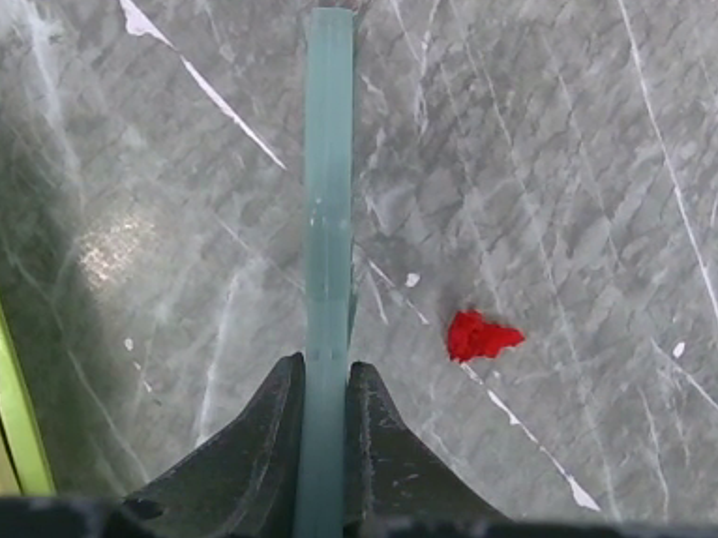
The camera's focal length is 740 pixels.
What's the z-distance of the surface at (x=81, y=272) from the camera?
31.1 cm.

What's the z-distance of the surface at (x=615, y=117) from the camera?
35.0 cm.

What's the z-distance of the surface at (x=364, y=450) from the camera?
9.4 cm.

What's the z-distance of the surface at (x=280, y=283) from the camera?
32.6 cm.

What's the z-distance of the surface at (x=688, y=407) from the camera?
36.7 cm.

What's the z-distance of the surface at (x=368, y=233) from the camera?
33.2 cm.

